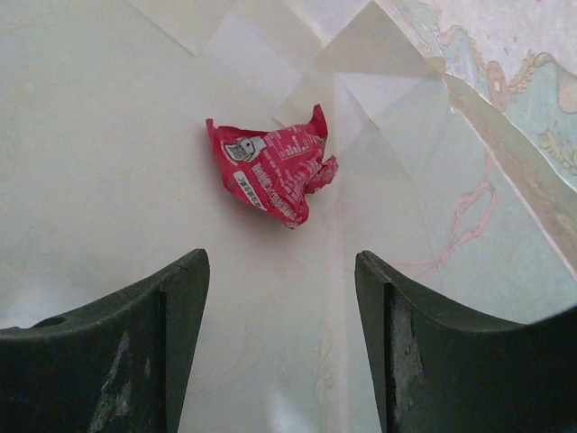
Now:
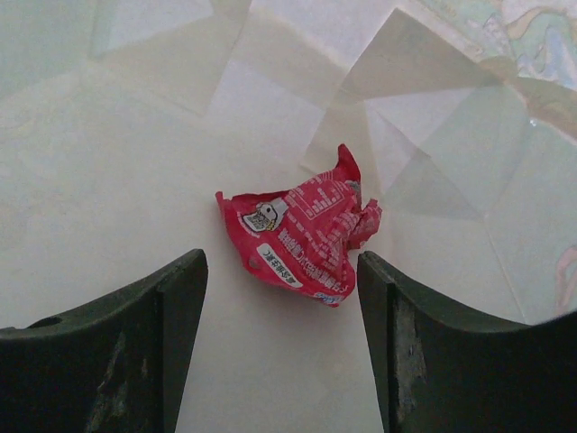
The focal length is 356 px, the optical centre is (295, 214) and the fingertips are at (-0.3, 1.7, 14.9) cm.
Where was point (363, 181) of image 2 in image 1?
[328, 139]
